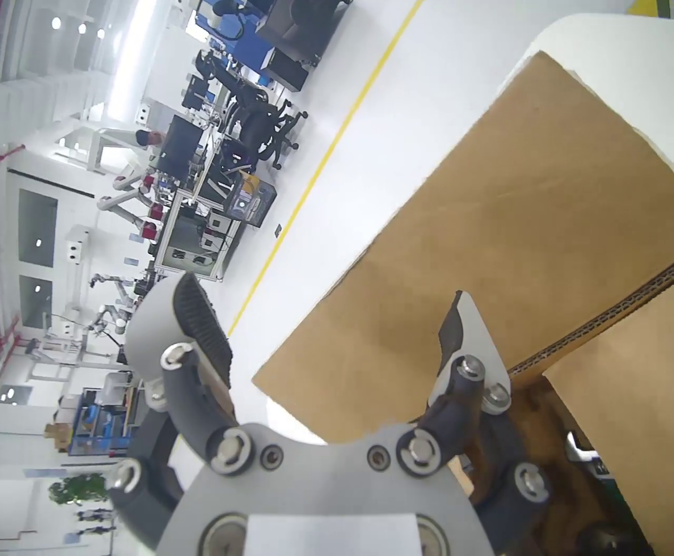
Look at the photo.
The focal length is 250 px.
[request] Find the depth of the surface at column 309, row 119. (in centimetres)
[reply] 251.8 centimetres.
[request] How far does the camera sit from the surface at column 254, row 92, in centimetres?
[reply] Around 267.9 centimetres.
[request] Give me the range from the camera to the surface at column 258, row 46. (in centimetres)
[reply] Looks like 322.8 centimetres.
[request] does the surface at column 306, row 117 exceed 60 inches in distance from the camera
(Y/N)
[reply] Y.
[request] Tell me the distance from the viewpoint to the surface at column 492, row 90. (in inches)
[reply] About 40.5 inches from the camera.
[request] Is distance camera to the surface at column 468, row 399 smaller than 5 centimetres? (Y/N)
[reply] N.
